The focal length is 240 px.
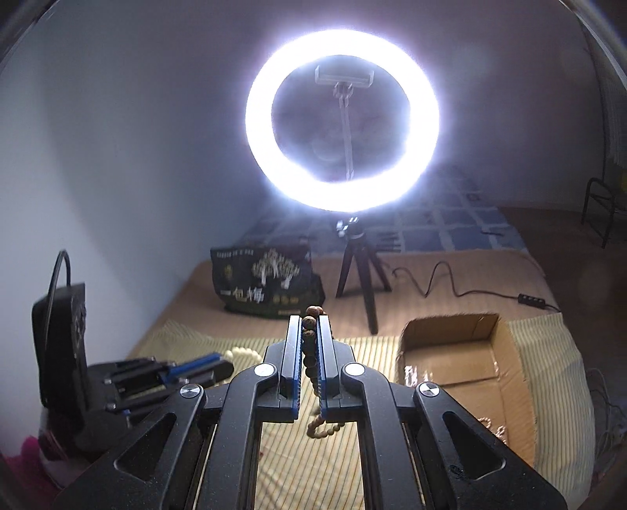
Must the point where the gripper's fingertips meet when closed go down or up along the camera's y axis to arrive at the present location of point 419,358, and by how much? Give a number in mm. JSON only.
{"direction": "down", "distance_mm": 110}

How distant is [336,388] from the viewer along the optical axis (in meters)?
0.074

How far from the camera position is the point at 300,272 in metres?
0.431

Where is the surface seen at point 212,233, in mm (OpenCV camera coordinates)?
(-344, -98, 820)

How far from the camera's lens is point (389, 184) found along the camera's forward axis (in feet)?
0.998

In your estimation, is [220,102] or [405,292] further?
[220,102]

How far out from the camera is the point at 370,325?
401mm

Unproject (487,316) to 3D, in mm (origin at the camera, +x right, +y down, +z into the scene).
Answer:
(263, 82, 277)

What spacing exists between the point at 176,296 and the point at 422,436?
0.709 m

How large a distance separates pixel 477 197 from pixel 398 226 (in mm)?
425

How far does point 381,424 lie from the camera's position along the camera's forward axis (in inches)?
2.05

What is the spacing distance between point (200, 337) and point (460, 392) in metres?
0.494

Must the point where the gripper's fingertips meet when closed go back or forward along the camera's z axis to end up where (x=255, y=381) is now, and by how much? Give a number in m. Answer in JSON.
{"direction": "back", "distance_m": 0.058}

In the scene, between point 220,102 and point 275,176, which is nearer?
point 275,176

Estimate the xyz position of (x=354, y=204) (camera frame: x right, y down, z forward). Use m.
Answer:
(0.064, -0.078, 0.328)

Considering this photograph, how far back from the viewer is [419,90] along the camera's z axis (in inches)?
8.62

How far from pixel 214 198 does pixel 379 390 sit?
35.57 inches

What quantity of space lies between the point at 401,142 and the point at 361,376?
0.292 m

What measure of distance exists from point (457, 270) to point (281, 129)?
1.472ft

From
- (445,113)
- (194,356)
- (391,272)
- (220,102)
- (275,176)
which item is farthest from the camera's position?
(445,113)

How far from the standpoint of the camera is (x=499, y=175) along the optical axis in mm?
1154

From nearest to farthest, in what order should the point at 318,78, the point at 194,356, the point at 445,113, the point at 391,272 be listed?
the point at 318,78
the point at 194,356
the point at 391,272
the point at 445,113

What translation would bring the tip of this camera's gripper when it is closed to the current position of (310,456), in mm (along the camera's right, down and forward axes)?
(2, 215, 105)

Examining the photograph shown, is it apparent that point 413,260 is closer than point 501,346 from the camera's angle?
No

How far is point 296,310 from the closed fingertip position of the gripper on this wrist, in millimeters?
327

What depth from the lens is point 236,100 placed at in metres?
0.967

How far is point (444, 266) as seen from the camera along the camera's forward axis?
483mm
